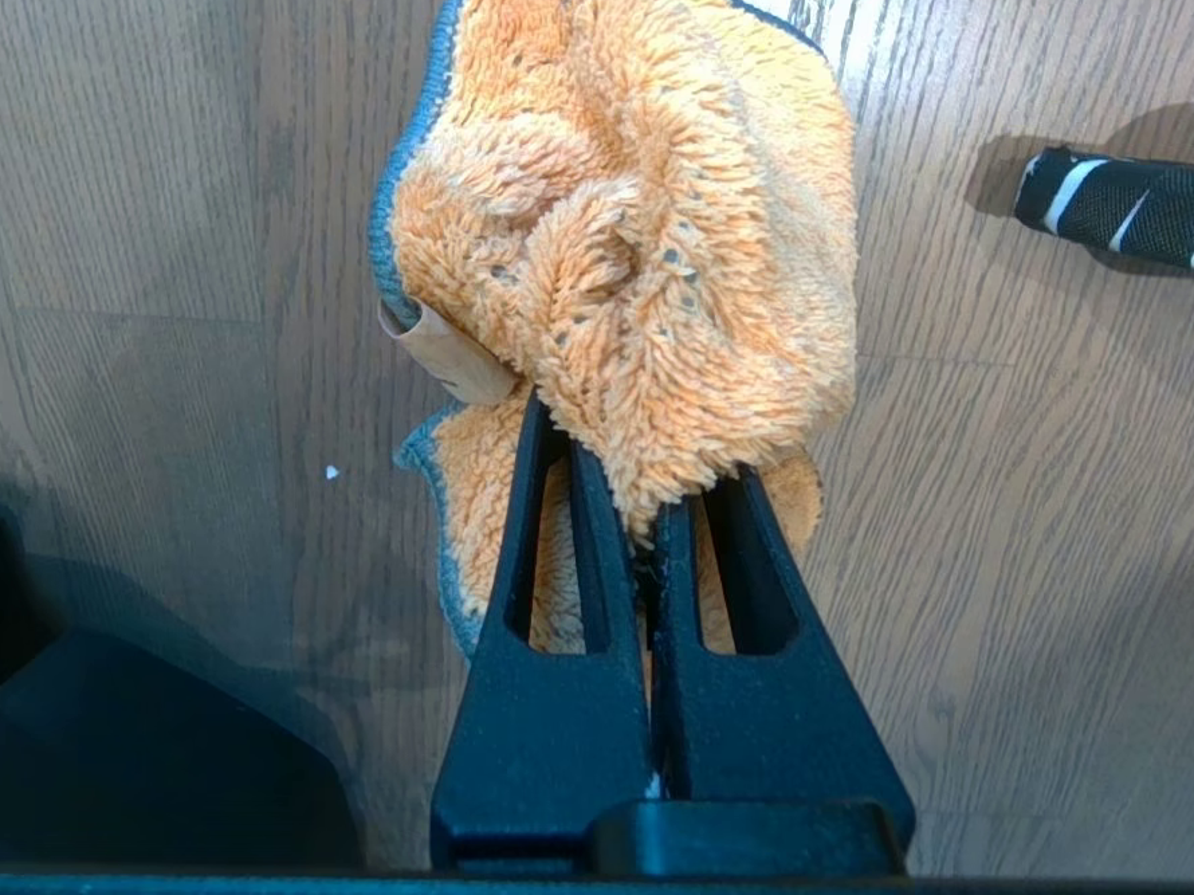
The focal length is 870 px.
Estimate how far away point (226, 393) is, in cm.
44.5
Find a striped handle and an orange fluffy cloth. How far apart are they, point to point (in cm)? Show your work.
Striped handle: at (1136, 208), depth ~ 31.1 cm
Orange fluffy cloth: at (570, 94), depth ~ 12.8 cm
Offset in the image plane ~ 21.2 cm
Depth offset = 31.1 - 12.8 = 18.3 cm
Total distance = sqrt(offset in the image plane**2 + depth offset**2) = sqrt(21.2**2 + 18.3**2) = 28.0 cm
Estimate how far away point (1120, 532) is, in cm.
46.6
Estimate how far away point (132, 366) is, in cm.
44.1
